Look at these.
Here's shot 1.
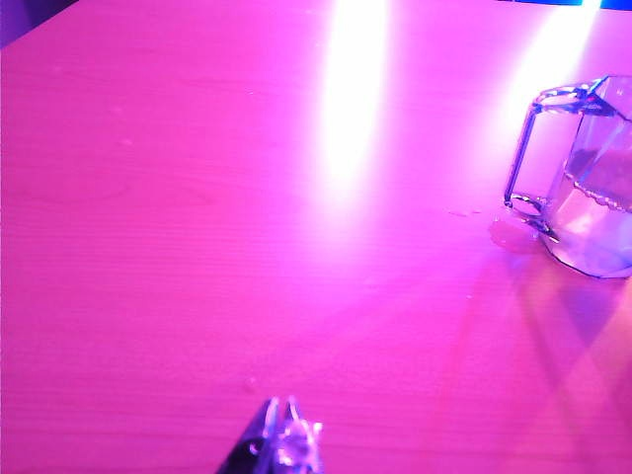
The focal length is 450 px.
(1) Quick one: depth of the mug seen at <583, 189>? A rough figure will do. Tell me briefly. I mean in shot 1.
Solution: About 258 mm from the camera.
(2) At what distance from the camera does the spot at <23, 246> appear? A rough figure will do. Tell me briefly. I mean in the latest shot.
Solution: Roughly 277 mm from the viewpoint.
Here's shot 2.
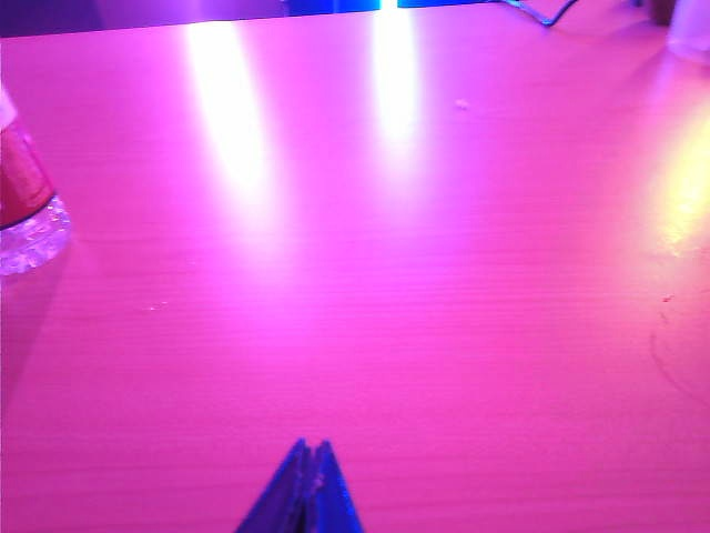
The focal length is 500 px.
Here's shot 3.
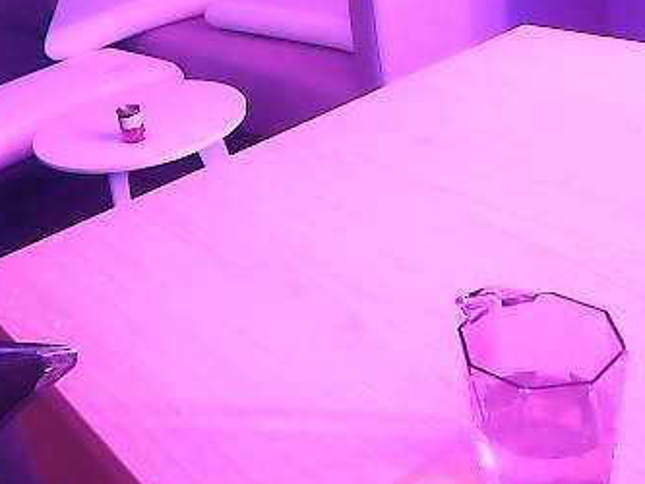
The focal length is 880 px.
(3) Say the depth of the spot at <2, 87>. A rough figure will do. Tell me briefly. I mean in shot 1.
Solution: 433 mm, roughly.
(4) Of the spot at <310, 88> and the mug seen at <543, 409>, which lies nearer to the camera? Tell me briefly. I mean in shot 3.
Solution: The mug seen at <543, 409>, I think.
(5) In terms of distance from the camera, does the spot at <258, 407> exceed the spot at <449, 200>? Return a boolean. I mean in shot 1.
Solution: false
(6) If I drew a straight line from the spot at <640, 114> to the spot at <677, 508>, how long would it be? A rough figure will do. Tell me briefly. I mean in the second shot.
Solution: Around 370 mm, point to point.
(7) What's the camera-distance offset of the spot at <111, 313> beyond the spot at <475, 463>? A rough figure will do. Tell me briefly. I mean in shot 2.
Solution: by 86 mm
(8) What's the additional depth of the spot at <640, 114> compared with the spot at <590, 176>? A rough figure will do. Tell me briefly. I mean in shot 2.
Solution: The spot at <640, 114> is 74 mm farther back.
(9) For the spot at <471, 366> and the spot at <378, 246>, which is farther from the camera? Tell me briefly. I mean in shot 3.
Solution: My answer is the spot at <378, 246>.
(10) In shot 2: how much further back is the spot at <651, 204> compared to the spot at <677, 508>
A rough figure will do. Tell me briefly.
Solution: The gap is 154 mm.
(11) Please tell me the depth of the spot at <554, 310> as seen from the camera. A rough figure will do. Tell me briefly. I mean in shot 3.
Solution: The camera is 480 mm from the spot at <554, 310>.
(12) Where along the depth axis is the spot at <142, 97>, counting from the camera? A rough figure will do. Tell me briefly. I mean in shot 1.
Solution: 433 mm.
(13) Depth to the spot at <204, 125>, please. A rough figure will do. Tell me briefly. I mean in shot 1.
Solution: I'd say 400 mm.
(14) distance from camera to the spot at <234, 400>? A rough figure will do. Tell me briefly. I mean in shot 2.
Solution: Approximately 244 mm.
